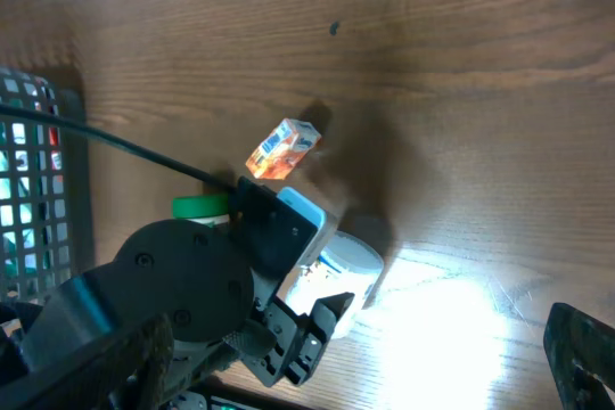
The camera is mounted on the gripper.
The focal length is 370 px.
The lid located at (351, 256): still ahead of the fingertips after they advance 18 inches in the direction they face?
A. Yes B. No
B
